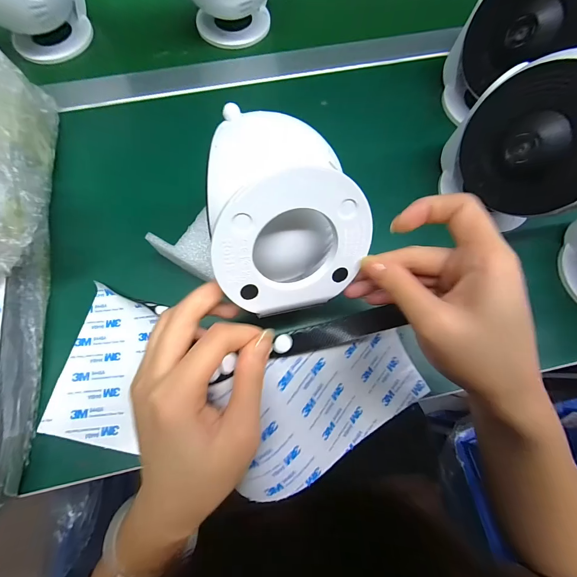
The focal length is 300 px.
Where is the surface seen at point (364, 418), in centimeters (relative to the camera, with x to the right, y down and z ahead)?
(5.7, 9.7, 22.3)

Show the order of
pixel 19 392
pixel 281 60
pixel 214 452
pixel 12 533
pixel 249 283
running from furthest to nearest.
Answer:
pixel 12 533, pixel 281 60, pixel 19 392, pixel 249 283, pixel 214 452

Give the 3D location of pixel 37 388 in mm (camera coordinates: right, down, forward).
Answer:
(-192, 77, 224)

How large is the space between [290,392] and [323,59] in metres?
0.373

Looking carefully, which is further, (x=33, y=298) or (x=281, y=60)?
(x=281, y=60)

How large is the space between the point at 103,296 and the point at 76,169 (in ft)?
0.537

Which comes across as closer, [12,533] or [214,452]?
[214,452]

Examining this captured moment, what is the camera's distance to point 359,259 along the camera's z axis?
0.172 metres

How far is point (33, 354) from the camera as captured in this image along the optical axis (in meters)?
0.224

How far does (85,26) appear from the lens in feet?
1.135

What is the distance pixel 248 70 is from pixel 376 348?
347 millimetres

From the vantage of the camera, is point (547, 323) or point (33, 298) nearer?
point (33, 298)

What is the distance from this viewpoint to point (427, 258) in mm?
166

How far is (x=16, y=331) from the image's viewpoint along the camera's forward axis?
0.215m

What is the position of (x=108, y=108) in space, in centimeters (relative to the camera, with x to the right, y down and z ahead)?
(-19.8, -19.7, 32.5)

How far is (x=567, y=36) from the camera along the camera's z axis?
0.758 feet

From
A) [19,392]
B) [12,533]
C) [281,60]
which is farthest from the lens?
[12,533]

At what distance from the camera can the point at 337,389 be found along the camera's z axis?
21.0cm

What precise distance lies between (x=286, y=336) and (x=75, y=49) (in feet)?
1.383

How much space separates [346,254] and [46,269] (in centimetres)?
25.0

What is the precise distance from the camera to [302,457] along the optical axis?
0.190 metres

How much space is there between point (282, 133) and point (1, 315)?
9.07 inches

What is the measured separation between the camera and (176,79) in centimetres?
34.6
